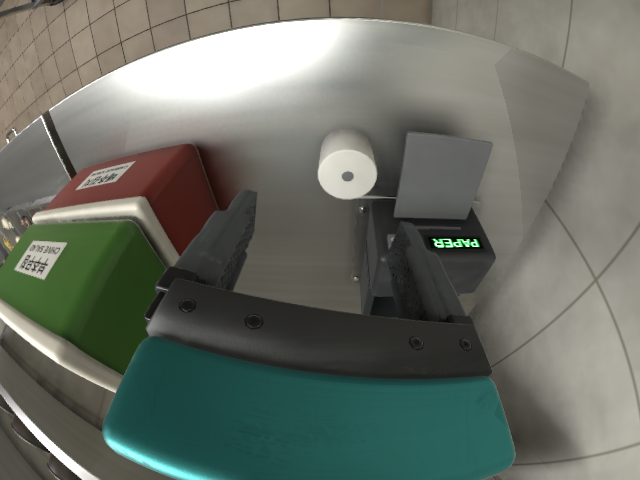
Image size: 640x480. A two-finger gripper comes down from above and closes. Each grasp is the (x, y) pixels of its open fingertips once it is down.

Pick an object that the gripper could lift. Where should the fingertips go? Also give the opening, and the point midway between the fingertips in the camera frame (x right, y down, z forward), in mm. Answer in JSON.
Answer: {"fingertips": [[310, 163], [383, 160]], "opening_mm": 81, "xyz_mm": [29, -86, 271]}

